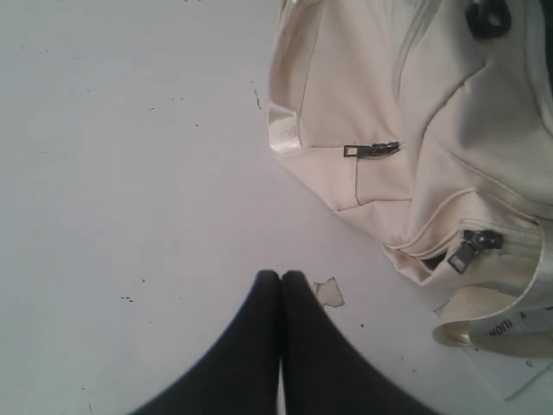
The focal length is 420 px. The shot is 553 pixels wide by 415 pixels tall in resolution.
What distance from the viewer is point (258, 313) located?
0.293ft

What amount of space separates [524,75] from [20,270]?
29.7cm

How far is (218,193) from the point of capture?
11.67 inches

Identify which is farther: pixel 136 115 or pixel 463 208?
pixel 136 115

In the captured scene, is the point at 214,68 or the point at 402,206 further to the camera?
the point at 214,68

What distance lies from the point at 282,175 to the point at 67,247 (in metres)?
0.150

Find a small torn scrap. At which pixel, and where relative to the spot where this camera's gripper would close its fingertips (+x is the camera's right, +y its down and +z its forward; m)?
(328, 292), offset (0.040, 0.026, 0.141)

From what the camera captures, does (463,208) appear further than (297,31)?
No

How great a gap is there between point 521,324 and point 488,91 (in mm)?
160

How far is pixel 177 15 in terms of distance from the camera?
404 millimetres

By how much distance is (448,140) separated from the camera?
182mm

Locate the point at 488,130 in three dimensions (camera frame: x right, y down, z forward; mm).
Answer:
(97, -30, 177)

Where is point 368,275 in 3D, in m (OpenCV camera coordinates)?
(0.068, 0.048, 0.267)

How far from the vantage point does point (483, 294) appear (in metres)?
0.209

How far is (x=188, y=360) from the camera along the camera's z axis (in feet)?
0.780

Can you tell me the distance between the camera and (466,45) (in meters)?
0.185

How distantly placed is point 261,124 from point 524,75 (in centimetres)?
18.6

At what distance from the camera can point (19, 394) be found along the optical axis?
22.6cm
